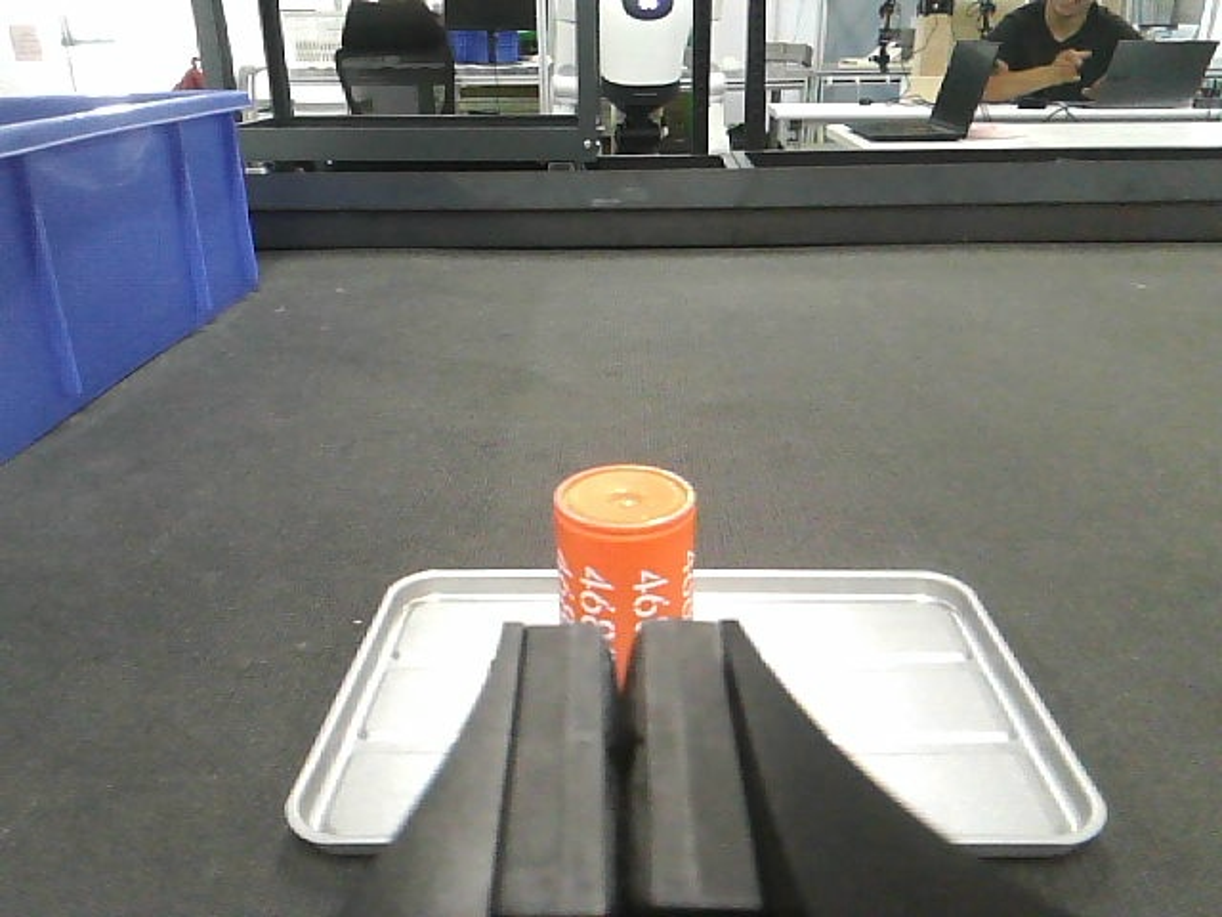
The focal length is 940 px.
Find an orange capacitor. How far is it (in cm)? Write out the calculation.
Pixel: (623, 554)
Edge pixels: (560, 575), (692, 575)
Span in the image = 692 - 560 = 132 px
True span: about 4.2 cm
Depth = focal length * true span / span in the image = 940 * 4.2 / 132 = 29.9 cm
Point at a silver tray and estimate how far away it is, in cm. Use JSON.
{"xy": [917, 671], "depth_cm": 34.6}
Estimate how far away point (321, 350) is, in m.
0.703
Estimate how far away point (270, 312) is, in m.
0.802
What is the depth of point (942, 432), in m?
0.545
